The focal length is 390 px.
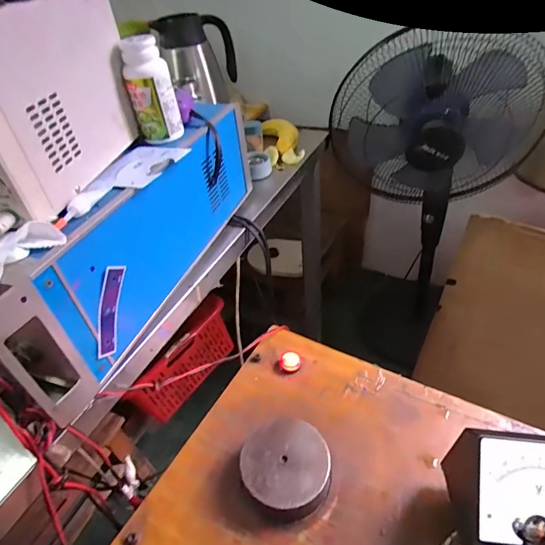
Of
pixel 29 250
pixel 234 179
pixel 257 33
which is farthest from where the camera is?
pixel 257 33

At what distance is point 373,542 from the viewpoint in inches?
14.76

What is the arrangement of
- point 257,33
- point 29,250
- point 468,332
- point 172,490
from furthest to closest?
1. point 257,33
2. point 468,332
3. point 172,490
4. point 29,250

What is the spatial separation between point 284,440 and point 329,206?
0.989 m

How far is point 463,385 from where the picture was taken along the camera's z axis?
0.965m

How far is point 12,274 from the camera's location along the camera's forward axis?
10.98 inches

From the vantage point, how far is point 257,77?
1.293 meters

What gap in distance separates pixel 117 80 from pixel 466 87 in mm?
651

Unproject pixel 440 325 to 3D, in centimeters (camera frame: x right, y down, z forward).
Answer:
(44.4, 14.1, 103.5)

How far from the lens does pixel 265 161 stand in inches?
28.51

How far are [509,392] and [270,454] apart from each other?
0.732 meters

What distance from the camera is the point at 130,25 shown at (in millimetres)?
783

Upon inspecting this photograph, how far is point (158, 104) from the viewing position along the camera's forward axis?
0.450m

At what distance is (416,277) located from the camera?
4.187 feet

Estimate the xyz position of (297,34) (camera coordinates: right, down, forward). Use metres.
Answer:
(0.079, -0.756, 1.240)

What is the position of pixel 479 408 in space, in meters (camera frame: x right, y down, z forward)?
(0.250, 0.164, 0.472)

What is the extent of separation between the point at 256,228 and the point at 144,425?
0.744m

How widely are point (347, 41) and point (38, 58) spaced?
48.10 inches

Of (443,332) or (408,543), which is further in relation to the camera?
(443,332)

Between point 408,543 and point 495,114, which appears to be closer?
point 408,543

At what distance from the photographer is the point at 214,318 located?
1.068 m

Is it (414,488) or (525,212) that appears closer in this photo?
(414,488)

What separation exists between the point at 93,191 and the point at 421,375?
0.978m
